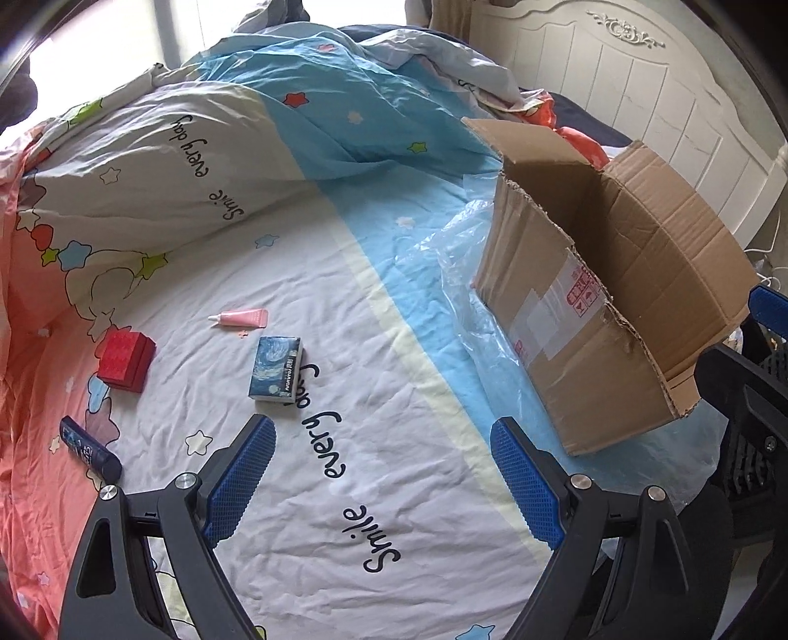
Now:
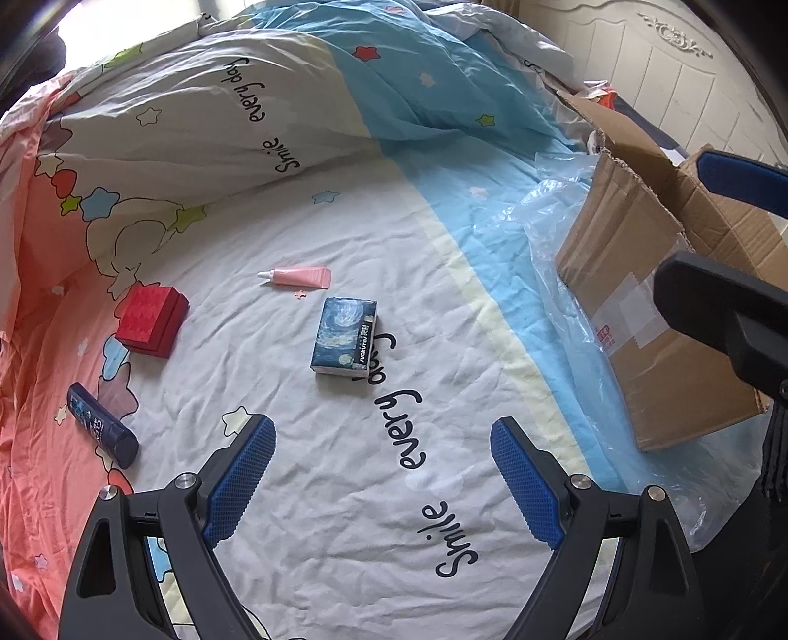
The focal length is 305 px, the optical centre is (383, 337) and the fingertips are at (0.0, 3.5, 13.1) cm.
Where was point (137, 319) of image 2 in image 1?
[113, 360]
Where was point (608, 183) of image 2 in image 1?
[505, 206]
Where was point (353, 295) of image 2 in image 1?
[284, 332]
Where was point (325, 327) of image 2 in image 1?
[259, 362]
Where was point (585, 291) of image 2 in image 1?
[499, 309]
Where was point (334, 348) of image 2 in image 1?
[265, 380]
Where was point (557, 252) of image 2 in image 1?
[475, 274]
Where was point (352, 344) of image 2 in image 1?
[279, 376]
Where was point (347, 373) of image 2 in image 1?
[277, 400]
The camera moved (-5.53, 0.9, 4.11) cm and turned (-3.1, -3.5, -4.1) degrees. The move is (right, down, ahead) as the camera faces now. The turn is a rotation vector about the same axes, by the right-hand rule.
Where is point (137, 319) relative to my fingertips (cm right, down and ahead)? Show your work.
In image 1: (113, 360)
Lens distortion: too large to triangulate
Depth ≈ 22.9 cm
Right of the camera ≈ -24.4 cm
Down from the camera ≈ -1.8 cm
Offset = (right, down, depth) - fingertips = (-24.4, -1.8, 22.9) - (0.0, 3.5, 13.1) = (-24.4, -5.3, 9.8) cm
Between the fingers? no
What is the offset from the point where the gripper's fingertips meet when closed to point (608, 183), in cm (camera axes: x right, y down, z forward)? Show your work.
In image 1: (505, 206)
Lens distortion: too large to triangulate
Depth ≈ 16.9 cm
Right of the camera ≈ 17.9 cm
Down from the camera ≈ -12.2 cm
Offset = (right, down, depth) - fingertips = (17.9, -12.2, 16.9) - (0.0, 3.5, 13.1) = (17.9, -15.7, 3.8) cm
Between the fingers? no
